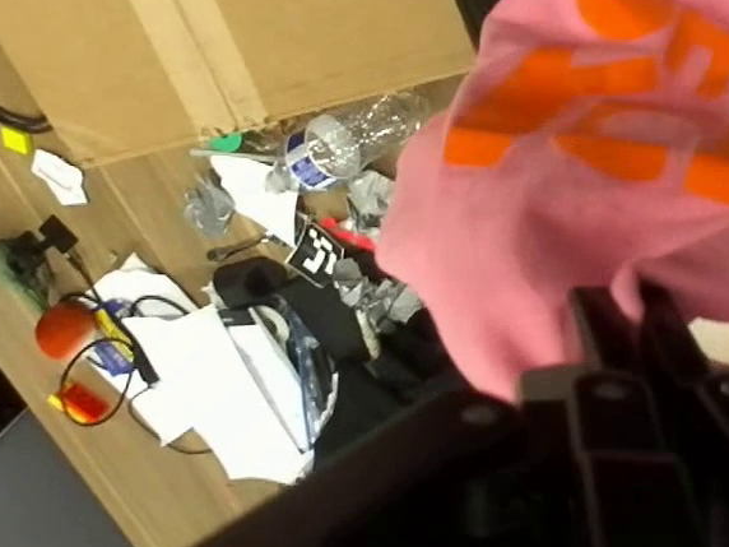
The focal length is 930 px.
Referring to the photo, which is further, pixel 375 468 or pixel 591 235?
pixel 591 235

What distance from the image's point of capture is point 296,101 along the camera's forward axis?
1.879ft

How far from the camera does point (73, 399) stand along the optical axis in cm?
147.2

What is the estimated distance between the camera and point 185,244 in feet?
3.817

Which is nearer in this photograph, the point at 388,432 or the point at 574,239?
the point at 388,432

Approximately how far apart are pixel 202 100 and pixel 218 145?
1.220 feet

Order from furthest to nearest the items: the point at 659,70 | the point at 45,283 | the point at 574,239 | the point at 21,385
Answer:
the point at 21,385
the point at 45,283
the point at 659,70
the point at 574,239

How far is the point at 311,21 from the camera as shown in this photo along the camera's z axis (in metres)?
0.533

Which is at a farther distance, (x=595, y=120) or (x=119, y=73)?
(x=119, y=73)

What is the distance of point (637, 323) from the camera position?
15.4 cm

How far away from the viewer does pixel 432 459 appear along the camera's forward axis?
0.111m

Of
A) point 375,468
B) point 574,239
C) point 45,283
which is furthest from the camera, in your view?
point 45,283

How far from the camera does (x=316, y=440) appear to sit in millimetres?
1120

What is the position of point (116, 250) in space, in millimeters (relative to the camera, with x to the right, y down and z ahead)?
(-316, -31, 1240)

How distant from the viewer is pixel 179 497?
1.584m

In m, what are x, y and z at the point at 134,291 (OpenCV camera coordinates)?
(-0.297, 0.022, 1.257)

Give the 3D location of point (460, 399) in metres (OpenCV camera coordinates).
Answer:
(0.013, 0.016, 0.122)

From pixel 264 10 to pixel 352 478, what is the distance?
18.64 inches

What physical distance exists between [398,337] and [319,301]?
4.19 inches

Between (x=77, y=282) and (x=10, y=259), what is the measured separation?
3.51 inches

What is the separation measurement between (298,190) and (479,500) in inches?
34.32

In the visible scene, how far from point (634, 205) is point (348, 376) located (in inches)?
35.34

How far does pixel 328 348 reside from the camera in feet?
3.581
